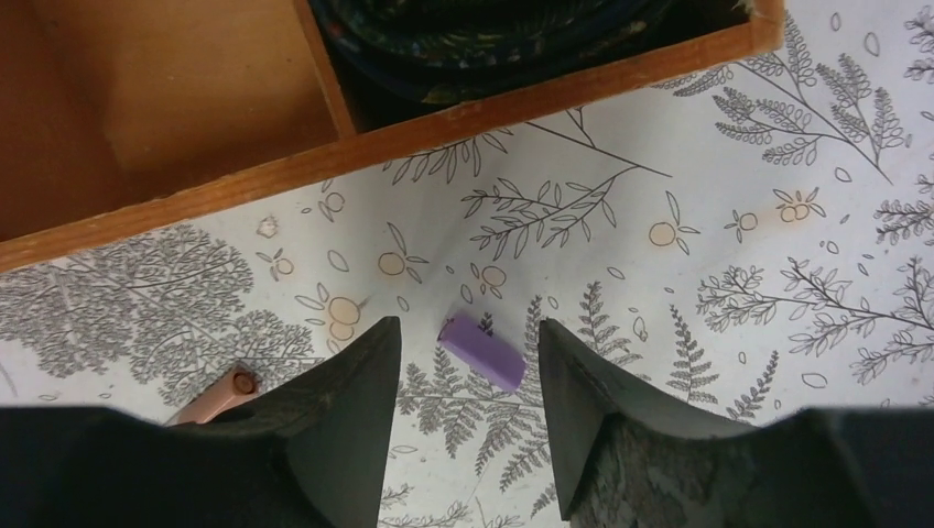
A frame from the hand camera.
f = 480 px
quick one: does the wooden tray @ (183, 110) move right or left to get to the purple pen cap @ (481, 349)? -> Right
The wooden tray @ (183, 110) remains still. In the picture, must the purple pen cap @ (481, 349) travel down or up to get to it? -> Up
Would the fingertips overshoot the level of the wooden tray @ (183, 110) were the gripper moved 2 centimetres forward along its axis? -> No
